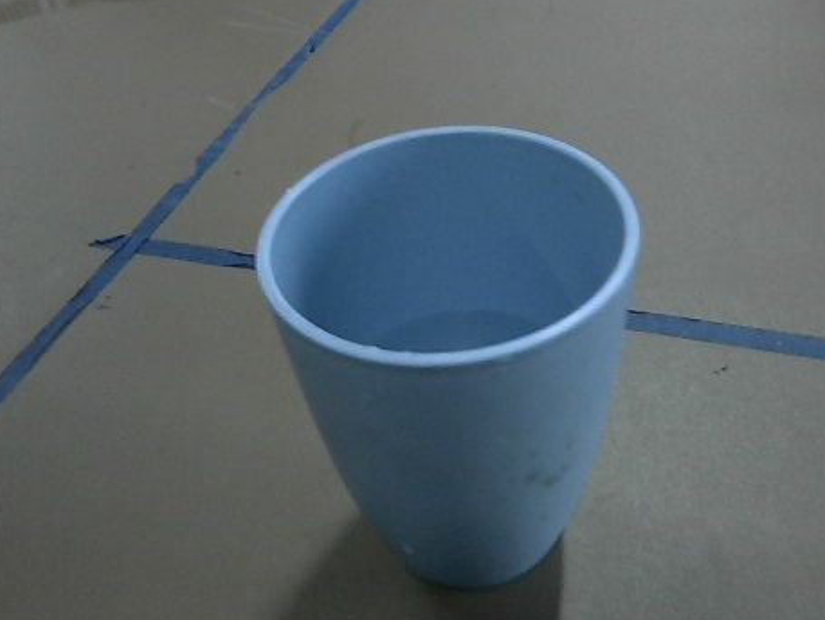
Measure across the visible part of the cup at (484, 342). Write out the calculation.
Actual span ≈ 7.2 cm
Edges: (312, 412), (628, 285)
Apparent span = sqrt((628 - 312)^2 + (412 - 285)^2) = 341 px
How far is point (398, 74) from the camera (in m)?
0.444
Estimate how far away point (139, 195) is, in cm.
37.9
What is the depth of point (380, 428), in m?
0.169
